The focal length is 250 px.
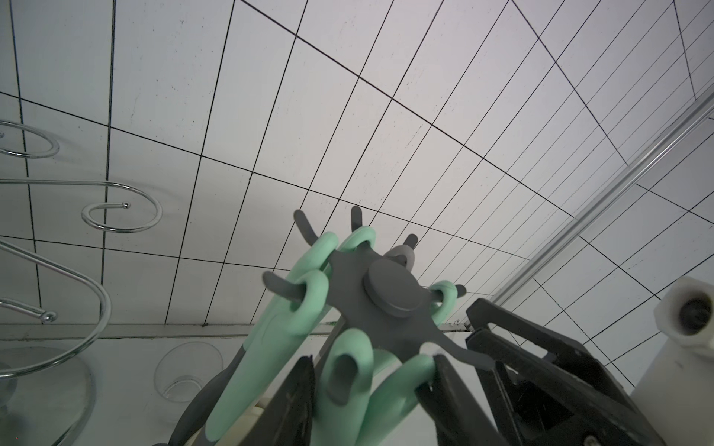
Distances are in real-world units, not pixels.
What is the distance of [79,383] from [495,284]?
0.855m

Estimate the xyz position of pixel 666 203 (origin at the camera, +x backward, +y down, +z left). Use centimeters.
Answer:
(-55.9, -4.5, -66.4)

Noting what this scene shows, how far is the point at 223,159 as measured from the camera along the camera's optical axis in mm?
323

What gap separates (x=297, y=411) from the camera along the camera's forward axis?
0.242 feet

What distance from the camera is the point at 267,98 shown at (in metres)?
0.297

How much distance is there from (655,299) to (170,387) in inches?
36.42

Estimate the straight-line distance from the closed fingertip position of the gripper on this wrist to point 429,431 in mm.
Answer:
546

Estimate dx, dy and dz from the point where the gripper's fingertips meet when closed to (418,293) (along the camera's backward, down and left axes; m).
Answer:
(-0.018, -0.021, -0.022)

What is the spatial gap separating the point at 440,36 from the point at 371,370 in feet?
1.173

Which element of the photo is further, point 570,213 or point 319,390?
point 570,213

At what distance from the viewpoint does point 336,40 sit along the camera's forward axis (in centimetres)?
28.1

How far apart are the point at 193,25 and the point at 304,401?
32.0 cm

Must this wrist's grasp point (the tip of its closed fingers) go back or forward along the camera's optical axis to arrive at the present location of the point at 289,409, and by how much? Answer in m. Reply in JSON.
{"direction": "back", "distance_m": 0.027}

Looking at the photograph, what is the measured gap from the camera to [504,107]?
0.395 metres

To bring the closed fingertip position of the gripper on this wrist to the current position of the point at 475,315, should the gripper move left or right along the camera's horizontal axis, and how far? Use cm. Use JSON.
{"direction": "right", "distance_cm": 7.5}

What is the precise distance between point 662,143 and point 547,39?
0.463 metres

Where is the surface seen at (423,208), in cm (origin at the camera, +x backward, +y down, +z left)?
(-47.3, -2.7, -10.2)

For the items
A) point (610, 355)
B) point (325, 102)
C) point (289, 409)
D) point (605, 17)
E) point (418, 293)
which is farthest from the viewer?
point (610, 355)

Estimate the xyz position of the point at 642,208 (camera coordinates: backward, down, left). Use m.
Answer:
(-0.589, -0.035, -0.640)

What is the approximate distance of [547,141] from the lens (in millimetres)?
468

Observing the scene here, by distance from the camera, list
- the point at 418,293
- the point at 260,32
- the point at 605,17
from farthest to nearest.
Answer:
the point at 605,17
the point at 260,32
the point at 418,293

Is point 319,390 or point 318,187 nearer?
point 319,390

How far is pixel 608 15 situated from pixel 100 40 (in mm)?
615

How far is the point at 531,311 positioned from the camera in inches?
28.74

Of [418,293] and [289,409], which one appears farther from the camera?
[418,293]

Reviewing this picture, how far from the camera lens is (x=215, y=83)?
0.274 metres

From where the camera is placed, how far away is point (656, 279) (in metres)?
0.549
